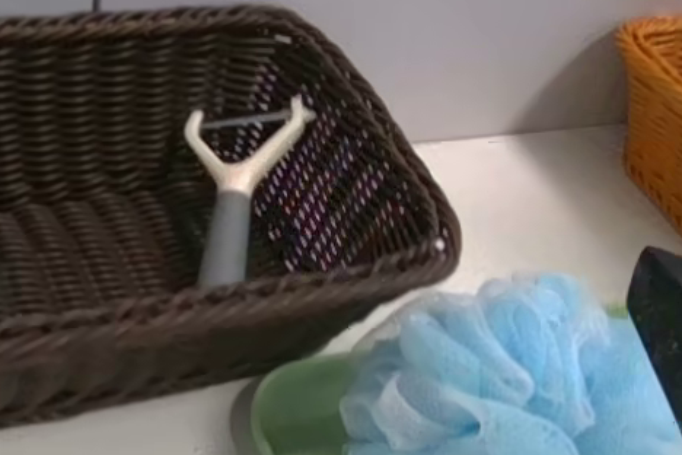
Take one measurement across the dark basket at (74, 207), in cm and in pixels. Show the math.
Real span: about 18.8 cm
Opposite edges: (55, 18), (94, 407)
Span in pixels = sqrt((94 - 55)^2 + (407 - 18)^2) = 391 px
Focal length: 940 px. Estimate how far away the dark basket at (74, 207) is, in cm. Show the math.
Distance = focal length * real span / span in pixels = 940 * 18.8 / 391 = 45.2 cm
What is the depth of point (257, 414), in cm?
42.7
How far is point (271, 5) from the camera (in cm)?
49.8
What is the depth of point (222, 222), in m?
0.46
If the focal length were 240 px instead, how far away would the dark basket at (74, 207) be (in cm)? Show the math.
Distance = focal length * real span / span in pixels = 240 * 18.8 / 391 = 11.5 cm
